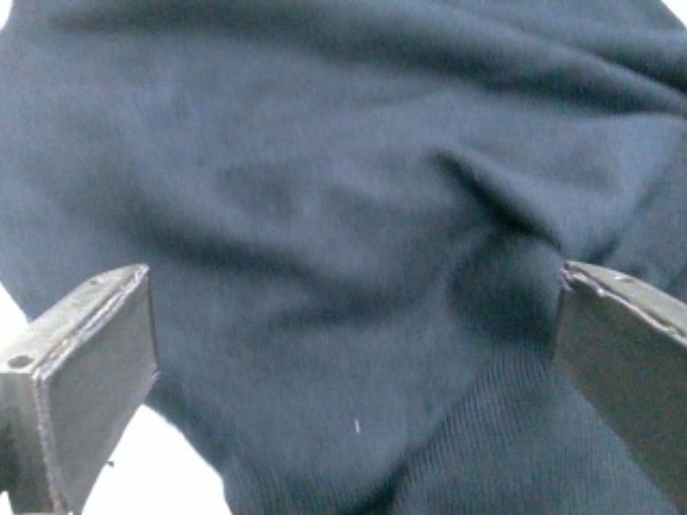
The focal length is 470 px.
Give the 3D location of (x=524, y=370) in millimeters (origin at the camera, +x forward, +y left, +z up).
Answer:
(170, -64, -40)

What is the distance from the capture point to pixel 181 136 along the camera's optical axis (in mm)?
191

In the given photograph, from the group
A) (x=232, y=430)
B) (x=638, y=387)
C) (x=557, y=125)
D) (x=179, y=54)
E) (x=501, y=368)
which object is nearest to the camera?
(x=638, y=387)

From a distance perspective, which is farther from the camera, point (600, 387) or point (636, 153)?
point (636, 153)

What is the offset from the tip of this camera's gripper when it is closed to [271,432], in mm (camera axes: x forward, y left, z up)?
(17, 21, -43)

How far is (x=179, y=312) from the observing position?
0.156 meters

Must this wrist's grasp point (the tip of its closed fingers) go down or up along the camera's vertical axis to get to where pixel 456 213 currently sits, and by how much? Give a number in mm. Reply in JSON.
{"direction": "up", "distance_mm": 25}

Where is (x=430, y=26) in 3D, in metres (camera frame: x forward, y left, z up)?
(0.253, -0.046, 0.124)

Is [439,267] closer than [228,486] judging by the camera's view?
No

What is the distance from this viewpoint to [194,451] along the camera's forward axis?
0.134 meters

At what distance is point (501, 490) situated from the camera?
0.139 m

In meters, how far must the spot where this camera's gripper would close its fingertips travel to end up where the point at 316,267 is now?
0.060

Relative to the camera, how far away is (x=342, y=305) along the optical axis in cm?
17.1

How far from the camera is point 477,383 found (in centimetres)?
16.8

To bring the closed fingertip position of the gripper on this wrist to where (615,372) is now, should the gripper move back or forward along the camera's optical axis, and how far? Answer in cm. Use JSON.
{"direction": "back", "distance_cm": 2.7}

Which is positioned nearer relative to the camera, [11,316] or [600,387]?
[600,387]

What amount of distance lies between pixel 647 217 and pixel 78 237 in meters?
0.246

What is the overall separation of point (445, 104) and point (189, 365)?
0.181 m

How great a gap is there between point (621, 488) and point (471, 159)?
0.135 metres

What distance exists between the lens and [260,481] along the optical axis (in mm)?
134

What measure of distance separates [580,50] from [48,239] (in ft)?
0.939

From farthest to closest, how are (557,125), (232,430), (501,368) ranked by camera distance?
(557,125) → (501,368) → (232,430)

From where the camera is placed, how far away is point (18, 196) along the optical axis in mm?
159

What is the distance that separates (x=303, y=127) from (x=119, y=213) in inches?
3.52

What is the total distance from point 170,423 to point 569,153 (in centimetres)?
21.6

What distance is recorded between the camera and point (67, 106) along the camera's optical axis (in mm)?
186

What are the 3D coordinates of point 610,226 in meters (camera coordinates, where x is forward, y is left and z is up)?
(0.214, -0.117, 0.014)
